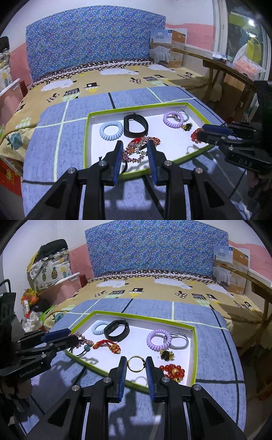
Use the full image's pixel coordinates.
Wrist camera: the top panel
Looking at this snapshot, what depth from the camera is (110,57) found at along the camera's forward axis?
3.823 ft

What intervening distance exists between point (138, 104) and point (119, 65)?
96.9cm

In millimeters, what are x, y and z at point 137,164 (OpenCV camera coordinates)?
(4, 84, 166)

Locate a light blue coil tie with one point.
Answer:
[111, 130]

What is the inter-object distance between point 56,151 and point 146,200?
19.7 cm

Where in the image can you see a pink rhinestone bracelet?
(136, 151)

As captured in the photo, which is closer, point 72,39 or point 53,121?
point 53,121

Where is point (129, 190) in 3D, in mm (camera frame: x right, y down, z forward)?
(-8, 113, 130)

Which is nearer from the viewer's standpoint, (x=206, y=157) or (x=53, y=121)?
(x=206, y=157)

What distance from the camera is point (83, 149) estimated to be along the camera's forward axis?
0.602 feet

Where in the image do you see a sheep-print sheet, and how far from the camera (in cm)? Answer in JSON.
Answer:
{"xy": [102, 79], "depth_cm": 70.3}

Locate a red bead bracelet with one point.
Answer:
[193, 135]

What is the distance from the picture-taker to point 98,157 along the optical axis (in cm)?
17.3

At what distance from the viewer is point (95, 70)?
0.916 meters

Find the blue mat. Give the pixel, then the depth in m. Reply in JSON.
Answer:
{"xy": [51, 143], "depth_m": 0.179}

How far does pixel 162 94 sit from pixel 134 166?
29.4cm

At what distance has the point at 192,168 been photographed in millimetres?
157

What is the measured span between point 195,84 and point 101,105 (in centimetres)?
74.0

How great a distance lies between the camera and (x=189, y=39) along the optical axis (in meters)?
1.005

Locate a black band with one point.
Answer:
[134,125]

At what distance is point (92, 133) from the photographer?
21.7cm

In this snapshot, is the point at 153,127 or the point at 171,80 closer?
the point at 153,127

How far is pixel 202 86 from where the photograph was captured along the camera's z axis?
710mm
